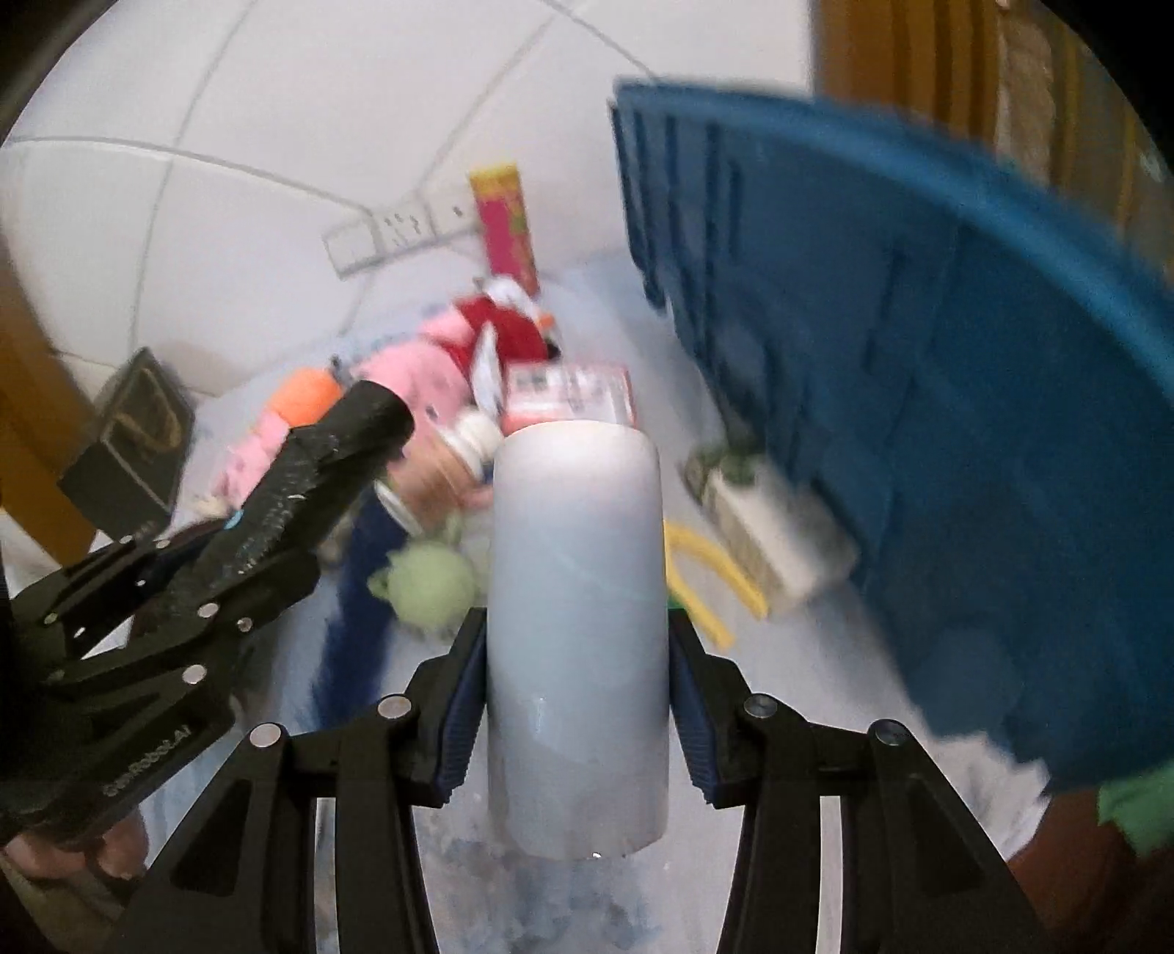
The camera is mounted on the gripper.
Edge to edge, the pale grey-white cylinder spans 4 cm.
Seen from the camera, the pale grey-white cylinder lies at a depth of 9 cm.
